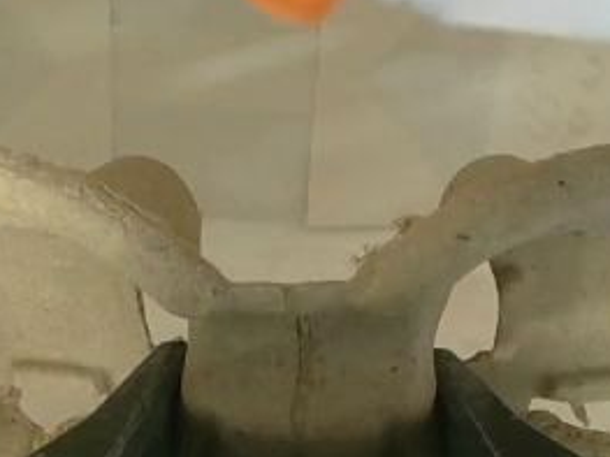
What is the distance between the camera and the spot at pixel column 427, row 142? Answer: 30.8 cm
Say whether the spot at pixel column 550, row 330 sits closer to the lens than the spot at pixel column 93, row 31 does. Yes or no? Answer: yes
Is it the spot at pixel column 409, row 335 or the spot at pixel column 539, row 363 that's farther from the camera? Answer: the spot at pixel column 539, row 363
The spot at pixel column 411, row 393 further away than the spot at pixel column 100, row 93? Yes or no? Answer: no
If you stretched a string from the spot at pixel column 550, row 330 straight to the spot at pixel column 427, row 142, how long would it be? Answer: 16.0 cm
